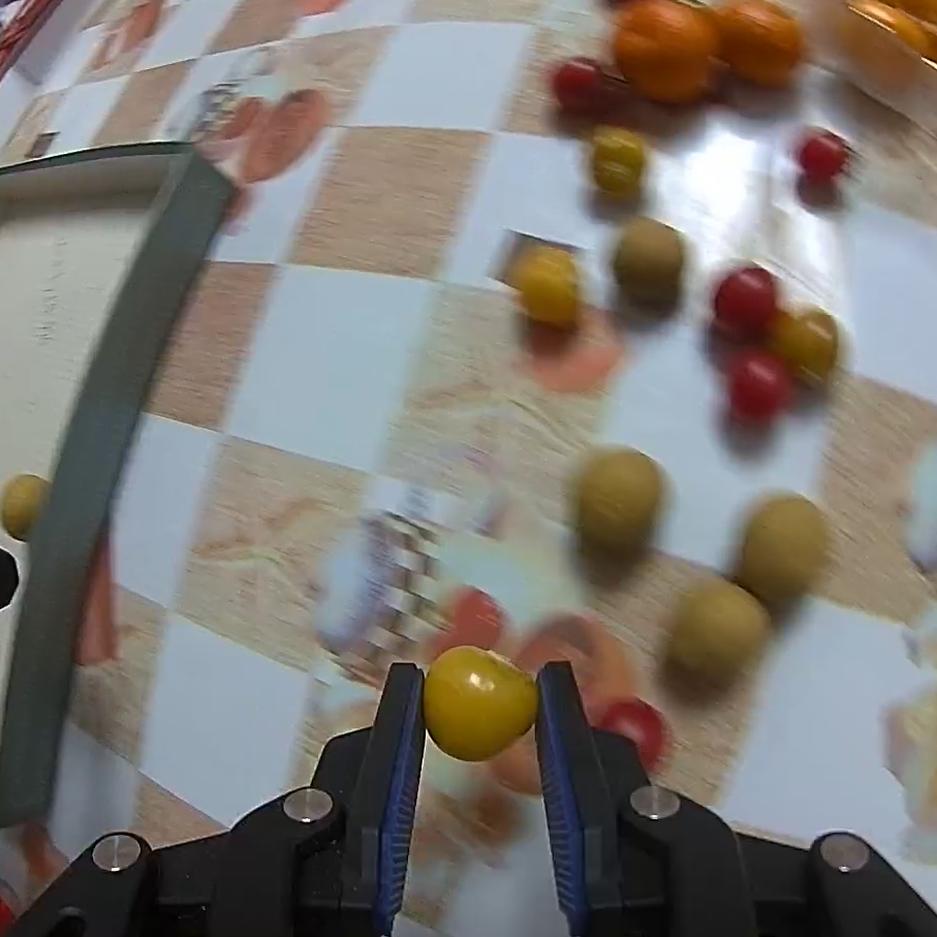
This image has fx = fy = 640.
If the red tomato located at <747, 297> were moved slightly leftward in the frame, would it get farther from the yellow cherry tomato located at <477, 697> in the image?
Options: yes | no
no
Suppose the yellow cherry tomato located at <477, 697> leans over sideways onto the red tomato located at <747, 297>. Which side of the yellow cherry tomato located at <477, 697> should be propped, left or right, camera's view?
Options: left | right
right
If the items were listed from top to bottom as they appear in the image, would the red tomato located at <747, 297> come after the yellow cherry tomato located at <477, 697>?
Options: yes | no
no
